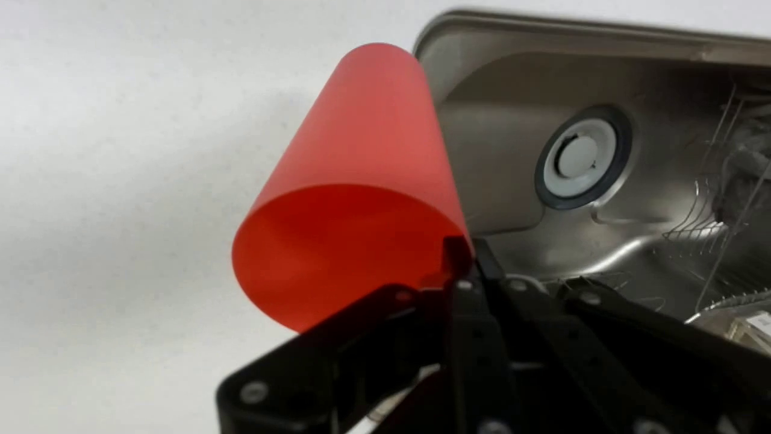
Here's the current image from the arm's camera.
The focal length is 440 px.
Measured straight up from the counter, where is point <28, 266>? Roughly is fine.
Its height is 0 centimetres.
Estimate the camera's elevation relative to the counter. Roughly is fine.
It's 33 centimetres up.
